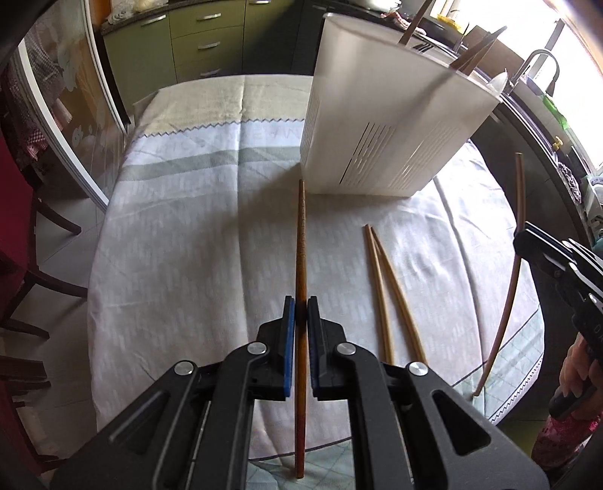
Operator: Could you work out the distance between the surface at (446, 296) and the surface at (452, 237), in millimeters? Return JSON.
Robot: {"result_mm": 75}
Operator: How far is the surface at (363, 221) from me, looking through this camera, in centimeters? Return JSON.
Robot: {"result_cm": 22.1}
